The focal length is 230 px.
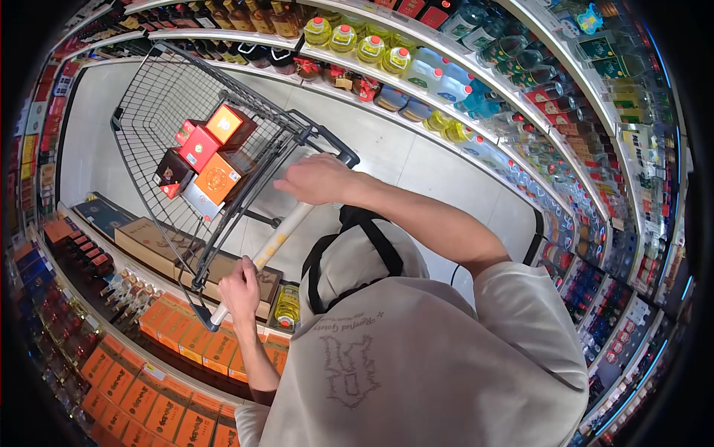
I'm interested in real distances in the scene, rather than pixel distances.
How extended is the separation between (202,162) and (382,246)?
56.4cm

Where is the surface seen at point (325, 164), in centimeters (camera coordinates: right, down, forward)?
(-4.2, -8.7, 32.5)

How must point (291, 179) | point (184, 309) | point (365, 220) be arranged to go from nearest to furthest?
point (291, 179) < point (365, 220) < point (184, 309)

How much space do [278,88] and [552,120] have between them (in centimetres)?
136.1

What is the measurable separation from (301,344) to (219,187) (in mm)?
514

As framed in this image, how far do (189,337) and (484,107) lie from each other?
62.24 inches

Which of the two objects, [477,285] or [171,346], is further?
[171,346]

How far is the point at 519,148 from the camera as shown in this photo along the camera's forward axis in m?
0.87

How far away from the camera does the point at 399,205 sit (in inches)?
11.78

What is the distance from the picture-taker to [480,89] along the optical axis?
720 mm

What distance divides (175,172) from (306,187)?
51.6 cm

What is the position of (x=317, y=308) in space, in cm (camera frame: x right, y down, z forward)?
(-7.3, 16.7, 43.0)

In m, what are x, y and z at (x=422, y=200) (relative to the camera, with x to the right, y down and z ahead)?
(0.094, -0.032, 0.305)

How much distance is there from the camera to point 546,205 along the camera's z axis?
1248 mm

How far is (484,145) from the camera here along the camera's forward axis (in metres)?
1.02

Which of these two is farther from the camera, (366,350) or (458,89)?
(458,89)

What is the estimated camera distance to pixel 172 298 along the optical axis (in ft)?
2.76

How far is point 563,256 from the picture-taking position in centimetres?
121.7

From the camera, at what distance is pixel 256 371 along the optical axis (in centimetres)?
35.9

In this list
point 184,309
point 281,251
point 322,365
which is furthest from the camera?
point 281,251

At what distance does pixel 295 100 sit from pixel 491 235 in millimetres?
1243

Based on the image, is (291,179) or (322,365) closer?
(322,365)

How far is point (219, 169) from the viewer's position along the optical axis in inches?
21.85
